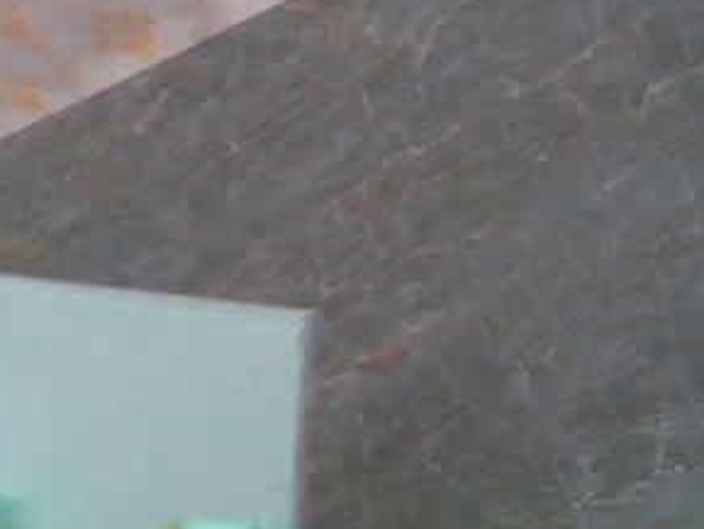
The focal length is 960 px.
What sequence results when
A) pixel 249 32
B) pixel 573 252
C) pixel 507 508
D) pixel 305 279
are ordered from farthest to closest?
pixel 249 32
pixel 305 279
pixel 573 252
pixel 507 508

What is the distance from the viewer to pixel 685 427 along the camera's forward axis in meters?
0.329

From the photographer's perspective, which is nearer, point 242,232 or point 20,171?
point 242,232

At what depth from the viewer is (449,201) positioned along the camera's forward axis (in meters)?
0.440

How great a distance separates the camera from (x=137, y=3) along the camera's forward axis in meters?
0.621

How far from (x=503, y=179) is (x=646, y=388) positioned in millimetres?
121

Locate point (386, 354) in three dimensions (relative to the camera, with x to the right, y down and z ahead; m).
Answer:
(0.015, 0.040, 0.427)

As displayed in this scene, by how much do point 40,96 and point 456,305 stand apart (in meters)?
0.460

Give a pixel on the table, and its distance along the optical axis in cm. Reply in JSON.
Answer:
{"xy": [675, 93], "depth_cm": 38.5}

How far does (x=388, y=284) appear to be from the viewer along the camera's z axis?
0.444 meters

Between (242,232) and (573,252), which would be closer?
(573,252)

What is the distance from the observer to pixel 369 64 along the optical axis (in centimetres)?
51.7

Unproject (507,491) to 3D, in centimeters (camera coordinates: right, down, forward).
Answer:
(5.8, 8.4, 36.3)

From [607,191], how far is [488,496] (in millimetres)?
129

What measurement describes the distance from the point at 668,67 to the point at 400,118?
5.45 inches

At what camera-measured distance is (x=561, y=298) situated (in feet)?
1.252

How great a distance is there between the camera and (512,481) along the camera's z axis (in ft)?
1.192

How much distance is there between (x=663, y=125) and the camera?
15.05 inches
